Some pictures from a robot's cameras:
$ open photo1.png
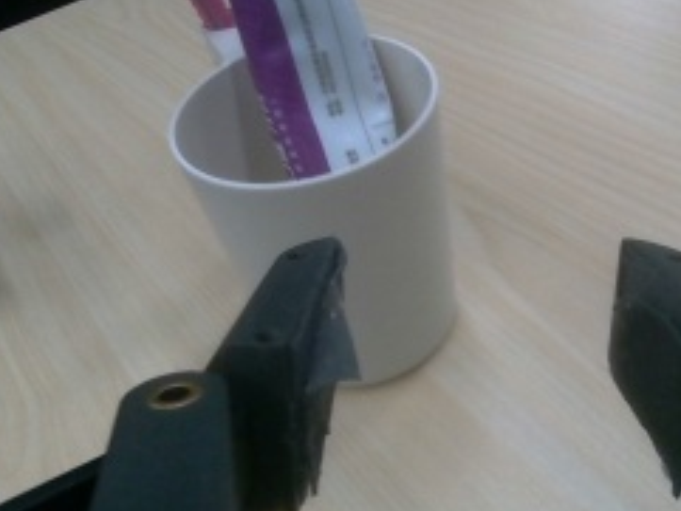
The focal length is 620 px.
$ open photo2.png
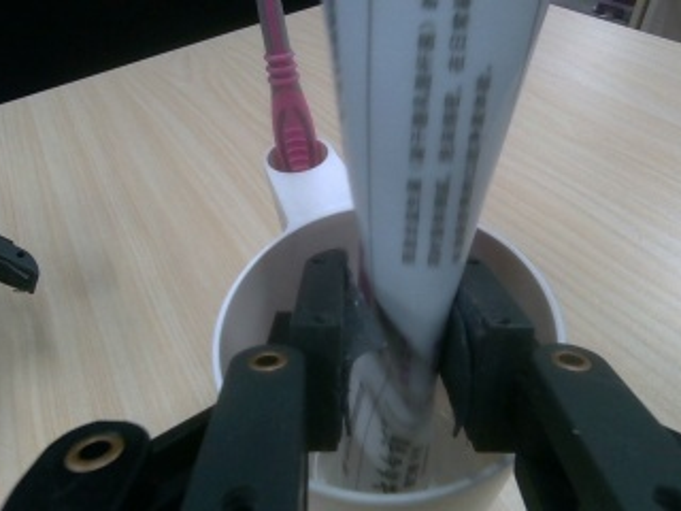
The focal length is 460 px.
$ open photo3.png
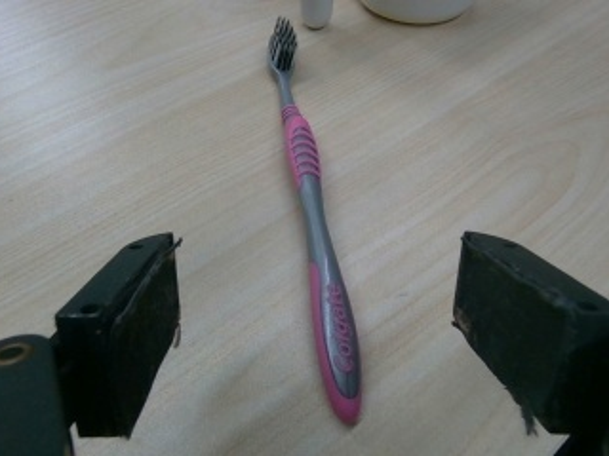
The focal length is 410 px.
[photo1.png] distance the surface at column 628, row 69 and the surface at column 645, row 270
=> Somewhere around 11.1in.
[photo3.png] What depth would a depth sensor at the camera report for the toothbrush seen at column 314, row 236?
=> Close to 5.8in.
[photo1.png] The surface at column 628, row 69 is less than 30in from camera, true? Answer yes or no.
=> yes
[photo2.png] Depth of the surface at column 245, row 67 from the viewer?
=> Estimated at 16.5in.
